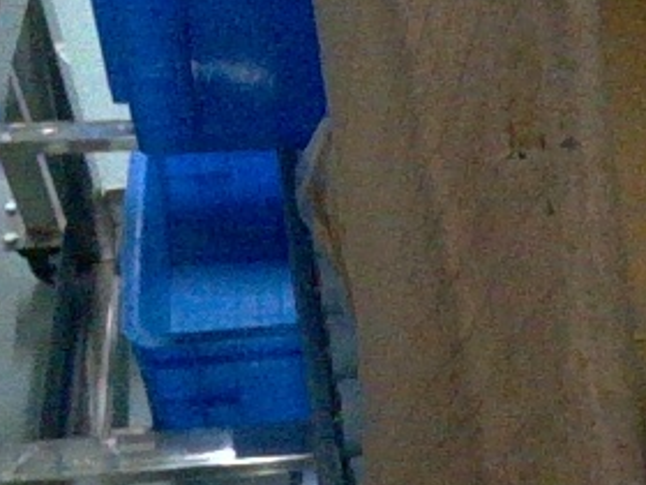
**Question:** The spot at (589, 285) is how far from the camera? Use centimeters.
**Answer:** About 6.7 cm from the camera.

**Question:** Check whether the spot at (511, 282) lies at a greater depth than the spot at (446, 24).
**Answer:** no

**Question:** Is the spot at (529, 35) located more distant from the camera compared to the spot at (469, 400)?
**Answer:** no

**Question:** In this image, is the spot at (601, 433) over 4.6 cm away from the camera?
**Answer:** yes

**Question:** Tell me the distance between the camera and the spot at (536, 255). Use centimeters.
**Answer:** 7.3 cm, roughly.

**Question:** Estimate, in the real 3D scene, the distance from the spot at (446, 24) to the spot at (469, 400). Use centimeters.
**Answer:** That's roughly 4.0 cm.

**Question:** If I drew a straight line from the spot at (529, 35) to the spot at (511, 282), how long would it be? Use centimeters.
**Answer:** Estimated: 2.1 cm.

